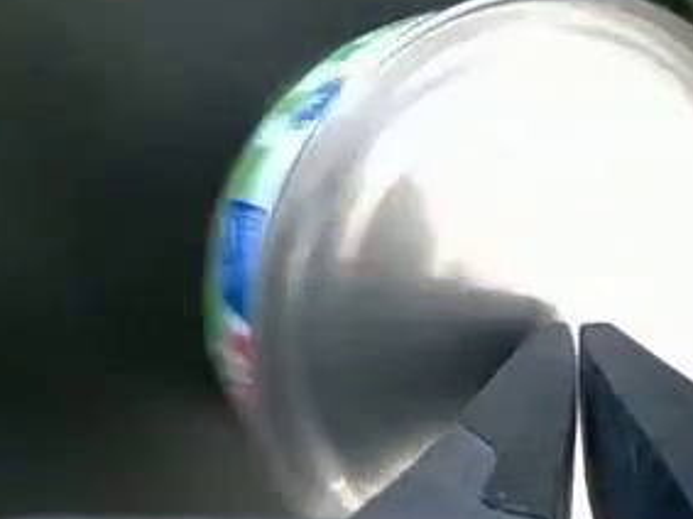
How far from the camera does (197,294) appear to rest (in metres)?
0.125

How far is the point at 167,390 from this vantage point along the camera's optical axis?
126mm

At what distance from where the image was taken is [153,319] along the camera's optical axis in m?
0.124

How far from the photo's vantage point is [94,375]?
0.122 meters

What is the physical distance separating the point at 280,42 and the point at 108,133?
28mm

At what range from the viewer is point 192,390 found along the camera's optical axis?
12.8 cm

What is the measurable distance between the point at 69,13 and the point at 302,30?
3.2 centimetres

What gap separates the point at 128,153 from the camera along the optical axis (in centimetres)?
12.0

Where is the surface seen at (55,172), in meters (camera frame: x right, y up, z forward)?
(-0.039, 0.012, 0.118)

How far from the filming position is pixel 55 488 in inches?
4.90

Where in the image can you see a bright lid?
(522,209)

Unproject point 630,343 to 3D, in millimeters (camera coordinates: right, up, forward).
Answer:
(35, -10, 93)

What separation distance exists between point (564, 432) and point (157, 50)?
8.0 cm

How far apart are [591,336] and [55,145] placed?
77mm

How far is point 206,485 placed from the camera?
0.132 metres
